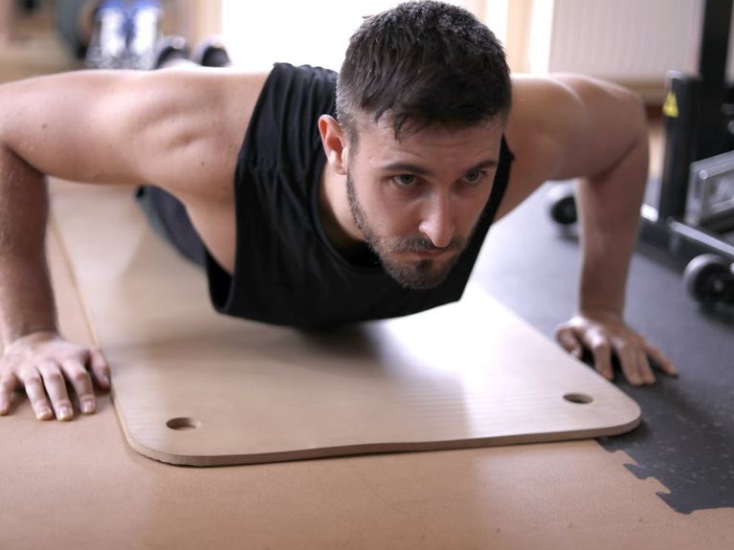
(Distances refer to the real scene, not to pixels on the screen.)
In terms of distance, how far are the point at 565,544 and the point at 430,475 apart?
0.23 metres

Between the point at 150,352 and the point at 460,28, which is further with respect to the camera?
the point at 150,352

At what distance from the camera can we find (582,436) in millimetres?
1522

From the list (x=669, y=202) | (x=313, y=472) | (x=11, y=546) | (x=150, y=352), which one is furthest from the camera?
(x=669, y=202)

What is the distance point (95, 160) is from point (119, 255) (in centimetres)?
71

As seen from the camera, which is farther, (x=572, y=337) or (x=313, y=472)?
(x=572, y=337)

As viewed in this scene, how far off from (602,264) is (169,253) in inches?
37.4

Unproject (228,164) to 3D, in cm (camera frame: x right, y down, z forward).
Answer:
(-21, -17, 153)

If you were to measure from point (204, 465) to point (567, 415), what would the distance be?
1.84ft

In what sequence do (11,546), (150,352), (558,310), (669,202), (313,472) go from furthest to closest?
(669,202) → (558,310) → (150,352) → (313,472) → (11,546)

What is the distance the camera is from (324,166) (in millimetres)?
1517

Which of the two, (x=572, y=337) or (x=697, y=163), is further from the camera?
(x=697, y=163)

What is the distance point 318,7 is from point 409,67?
10.2ft

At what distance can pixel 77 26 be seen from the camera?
3.74 m

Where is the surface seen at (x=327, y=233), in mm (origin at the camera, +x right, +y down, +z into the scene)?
(-61, -64, 1580)

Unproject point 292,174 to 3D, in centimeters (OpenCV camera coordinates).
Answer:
(-11, -15, 153)

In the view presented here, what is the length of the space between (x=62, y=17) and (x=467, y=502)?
309 centimetres

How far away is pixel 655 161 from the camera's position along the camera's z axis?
3.51 metres

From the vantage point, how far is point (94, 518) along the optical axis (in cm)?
125

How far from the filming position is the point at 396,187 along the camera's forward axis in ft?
4.26

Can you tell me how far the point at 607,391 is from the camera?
1.66m

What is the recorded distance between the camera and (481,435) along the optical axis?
149 centimetres

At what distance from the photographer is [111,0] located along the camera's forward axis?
3598 millimetres
